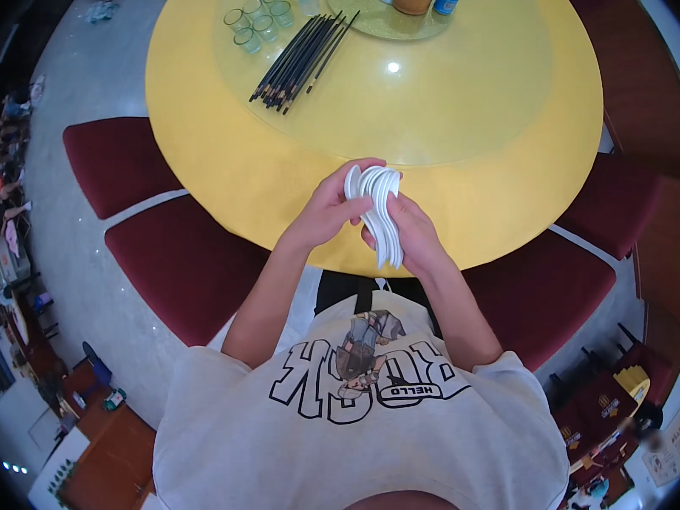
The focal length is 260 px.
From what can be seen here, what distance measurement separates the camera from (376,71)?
47.9cm

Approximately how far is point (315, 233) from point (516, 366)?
339 millimetres

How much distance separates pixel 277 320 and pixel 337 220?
176mm

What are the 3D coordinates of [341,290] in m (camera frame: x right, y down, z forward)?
(0.004, 0.089, 0.653)

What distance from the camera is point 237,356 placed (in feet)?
1.13

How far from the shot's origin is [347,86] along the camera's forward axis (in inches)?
19.55

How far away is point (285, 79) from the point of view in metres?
0.49

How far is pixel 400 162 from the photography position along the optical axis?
1.779 ft

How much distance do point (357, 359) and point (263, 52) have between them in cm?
68.0

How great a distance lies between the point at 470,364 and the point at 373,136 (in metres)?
0.48

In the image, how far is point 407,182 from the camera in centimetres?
54.7

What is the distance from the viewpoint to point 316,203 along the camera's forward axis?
1.021ft

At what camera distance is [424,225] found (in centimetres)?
29.9

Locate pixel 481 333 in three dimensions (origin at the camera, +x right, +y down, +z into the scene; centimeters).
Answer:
(20.2, 11.4, 32.4)

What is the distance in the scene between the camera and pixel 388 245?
334mm

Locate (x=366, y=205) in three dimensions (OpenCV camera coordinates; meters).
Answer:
(0.030, -0.056, 0.292)
